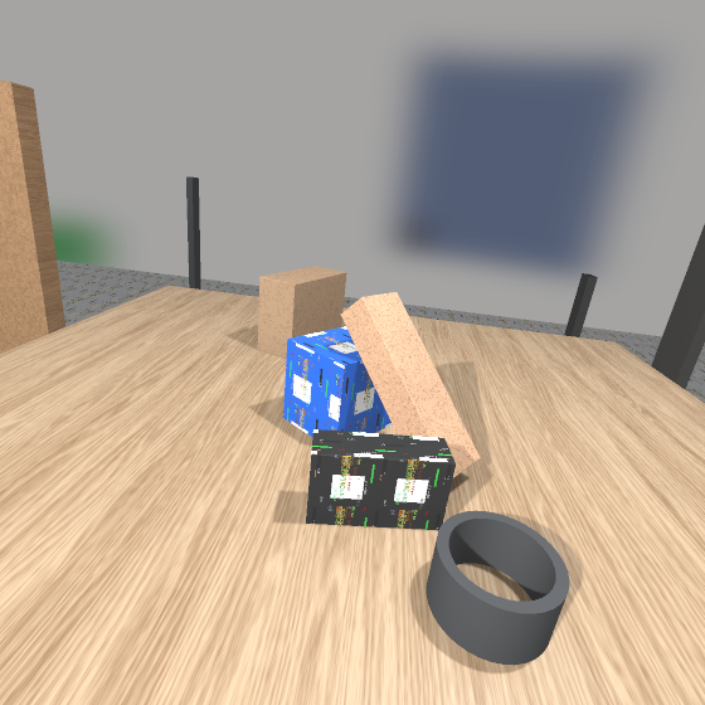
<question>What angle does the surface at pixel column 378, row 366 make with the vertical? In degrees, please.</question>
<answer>0°</answer>
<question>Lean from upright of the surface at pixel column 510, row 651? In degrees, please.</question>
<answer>0°</answer>
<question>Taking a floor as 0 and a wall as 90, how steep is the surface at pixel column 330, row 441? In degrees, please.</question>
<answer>0°</answer>
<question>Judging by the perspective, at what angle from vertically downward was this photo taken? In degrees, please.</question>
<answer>69°</answer>
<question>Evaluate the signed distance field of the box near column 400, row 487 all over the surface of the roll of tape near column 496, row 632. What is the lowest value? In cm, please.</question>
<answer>2.9 cm</answer>
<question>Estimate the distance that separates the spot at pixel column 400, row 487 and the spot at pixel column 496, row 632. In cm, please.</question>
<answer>12.9 cm</answer>
